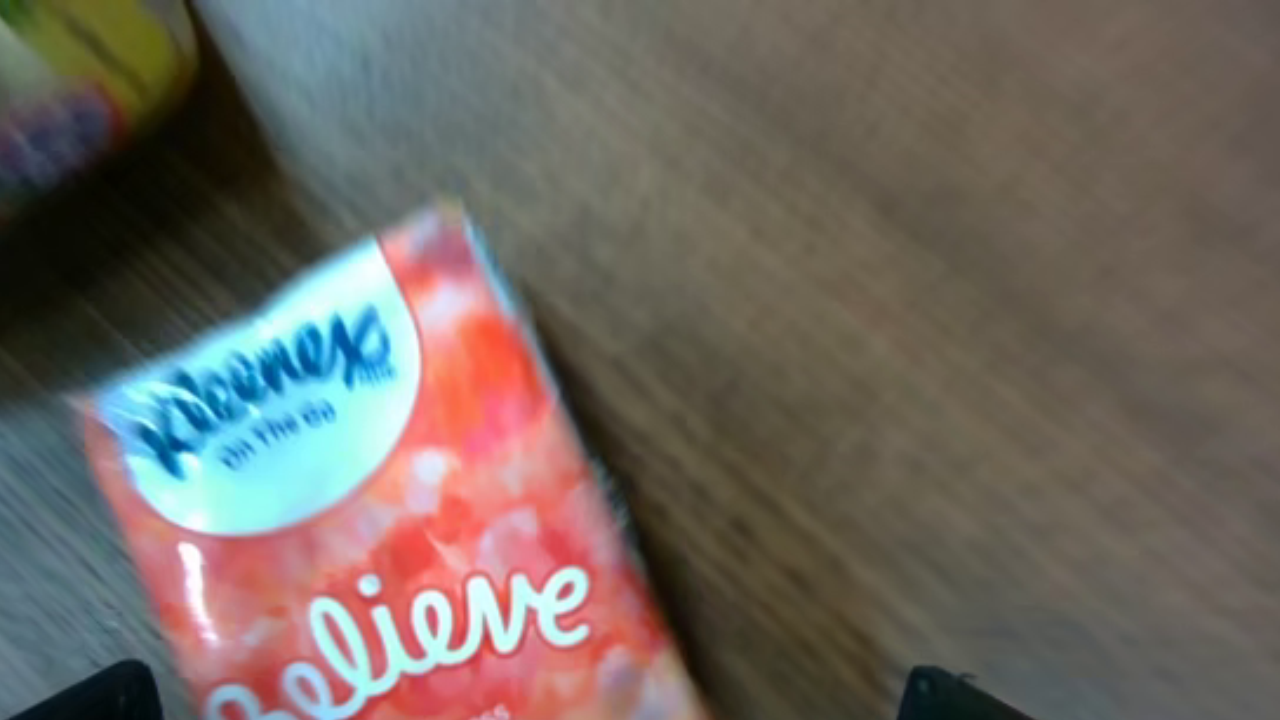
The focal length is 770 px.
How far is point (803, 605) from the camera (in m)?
0.10
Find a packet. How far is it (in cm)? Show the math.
Location: (387, 561)
Opposite edges: (191, 683), (608, 499)
Apparent span = √((608 - 191)² + (683 - 499)²) = 456 px
Physical span ≈ 4.9 cm
Depth = focal length · physical span / apparent span = 770 · 4.9 / 456 = 8.3 cm
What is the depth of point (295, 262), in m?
0.12
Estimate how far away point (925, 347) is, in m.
0.11
